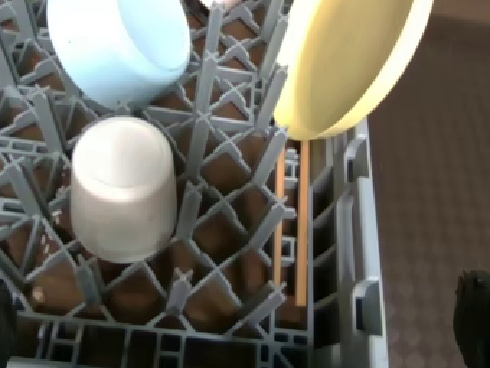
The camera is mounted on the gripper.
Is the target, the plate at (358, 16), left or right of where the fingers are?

right

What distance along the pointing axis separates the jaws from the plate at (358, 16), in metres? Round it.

about 0.30 m

